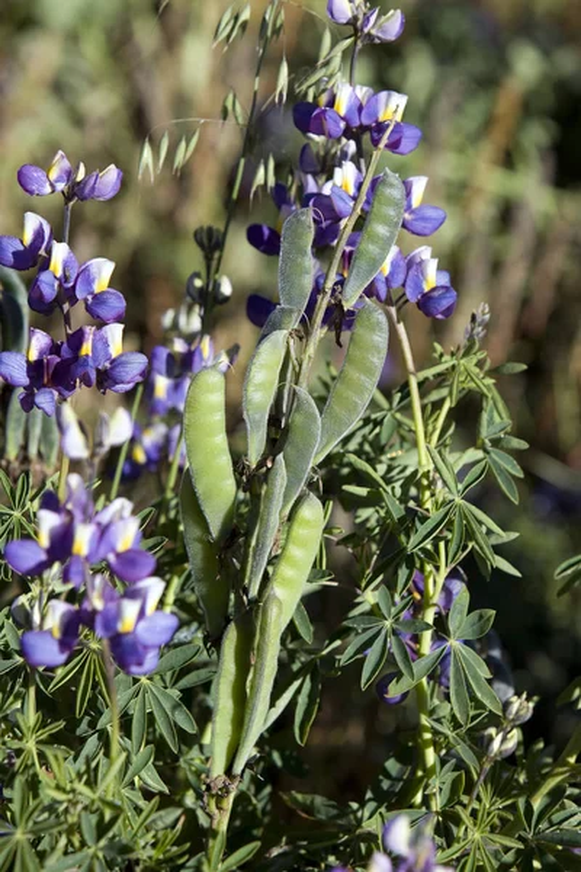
point-to-point distance the green seed pod at column 260, row 677–the green stem at column 426, row 567	12.7 centimetres.
the spot at pixel column 237, row 641 to the spot at pixel column 109, row 523 dist	9.0 centimetres.
depth reading for the green stem at column 426, row 567	76.3 centimetres.
the green seed pod at column 260, row 677 distance from lens	67.0 centimetres.
the spot at pixel column 109, row 523 depth estimate	63.3 centimetres.
viewer distance to the spot at pixel column 240, row 545	72.0 centimetres.
